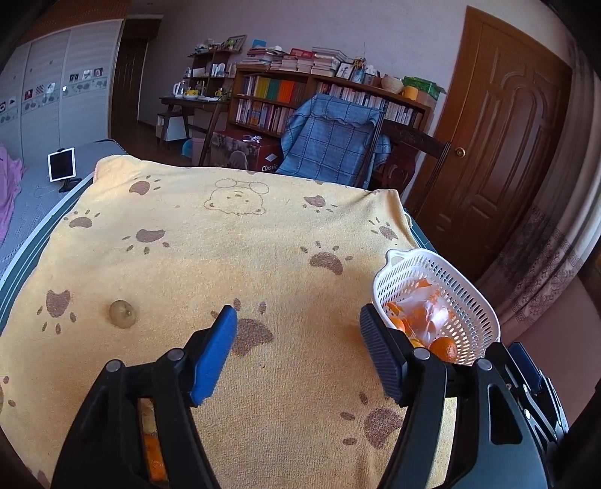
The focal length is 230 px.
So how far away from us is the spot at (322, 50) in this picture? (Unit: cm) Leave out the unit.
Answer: 109.4
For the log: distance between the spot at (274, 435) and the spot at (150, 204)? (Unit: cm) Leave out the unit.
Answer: 34.5
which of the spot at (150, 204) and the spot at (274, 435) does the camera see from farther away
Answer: spot at (150, 204)
